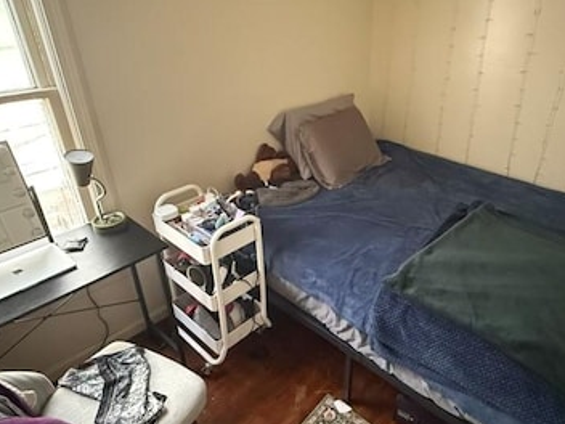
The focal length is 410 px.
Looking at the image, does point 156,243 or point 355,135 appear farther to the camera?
point 355,135

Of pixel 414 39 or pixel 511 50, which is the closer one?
pixel 511 50

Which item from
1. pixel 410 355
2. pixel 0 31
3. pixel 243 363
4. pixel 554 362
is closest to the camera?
pixel 554 362

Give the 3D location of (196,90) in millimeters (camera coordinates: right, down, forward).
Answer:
(-383, -576, 1990)

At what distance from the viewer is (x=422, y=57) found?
244 cm

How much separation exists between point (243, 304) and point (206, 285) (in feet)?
0.76

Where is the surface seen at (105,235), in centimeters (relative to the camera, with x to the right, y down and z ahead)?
(-68, 9, 174)

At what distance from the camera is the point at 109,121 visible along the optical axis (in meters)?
1.80

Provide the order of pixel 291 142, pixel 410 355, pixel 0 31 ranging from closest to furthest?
pixel 410 355, pixel 0 31, pixel 291 142

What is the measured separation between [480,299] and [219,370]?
48.9 inches

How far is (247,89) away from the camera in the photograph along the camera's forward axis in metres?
2.17

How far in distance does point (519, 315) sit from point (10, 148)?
5.75 feet

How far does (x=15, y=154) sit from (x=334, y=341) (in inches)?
54.6

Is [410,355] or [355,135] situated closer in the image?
[410,355]

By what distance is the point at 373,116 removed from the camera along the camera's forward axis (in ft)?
9.52

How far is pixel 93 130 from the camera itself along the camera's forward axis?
1.77m

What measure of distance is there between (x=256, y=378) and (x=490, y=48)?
2.11m

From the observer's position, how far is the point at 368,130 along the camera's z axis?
2521 millimetres

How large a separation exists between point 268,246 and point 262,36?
1093mm

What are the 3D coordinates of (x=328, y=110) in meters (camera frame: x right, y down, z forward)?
(0.30, -0.63, 2.47)

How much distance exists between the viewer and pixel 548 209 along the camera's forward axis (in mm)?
1945

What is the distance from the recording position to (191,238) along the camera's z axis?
1.66 meters

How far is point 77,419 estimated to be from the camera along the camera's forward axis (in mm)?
1292
